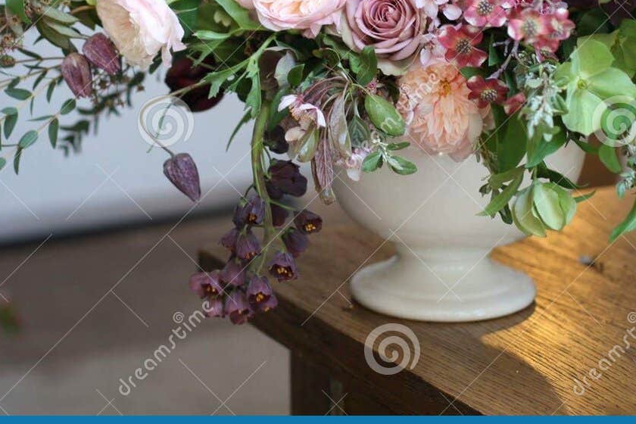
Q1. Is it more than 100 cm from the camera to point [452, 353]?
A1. yes

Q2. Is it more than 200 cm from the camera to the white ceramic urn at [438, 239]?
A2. no

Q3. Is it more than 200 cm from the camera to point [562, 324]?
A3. no

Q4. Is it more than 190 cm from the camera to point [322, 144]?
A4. no

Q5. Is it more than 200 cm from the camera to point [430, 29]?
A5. no

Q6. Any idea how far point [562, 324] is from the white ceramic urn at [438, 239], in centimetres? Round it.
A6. 13 cm

